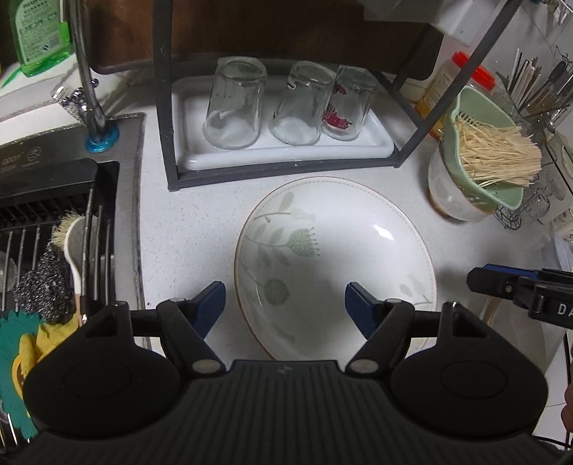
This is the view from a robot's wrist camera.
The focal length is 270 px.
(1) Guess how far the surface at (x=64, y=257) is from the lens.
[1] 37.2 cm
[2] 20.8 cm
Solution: [2] 20.8 cm
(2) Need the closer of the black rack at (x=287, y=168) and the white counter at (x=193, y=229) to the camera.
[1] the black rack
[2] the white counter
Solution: [2] the white counter
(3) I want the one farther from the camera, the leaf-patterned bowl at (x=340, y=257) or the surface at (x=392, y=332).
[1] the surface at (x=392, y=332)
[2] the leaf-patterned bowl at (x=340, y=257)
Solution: [2] the leaf-patterned bowl at (x=340, y=257)
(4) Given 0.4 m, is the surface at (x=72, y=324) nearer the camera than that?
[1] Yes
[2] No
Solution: [1] Yes
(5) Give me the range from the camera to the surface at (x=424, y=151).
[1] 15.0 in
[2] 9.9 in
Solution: [1] 15.0 in
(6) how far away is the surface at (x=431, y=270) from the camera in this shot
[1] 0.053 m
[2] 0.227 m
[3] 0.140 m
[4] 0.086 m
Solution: [2] 0.227 m
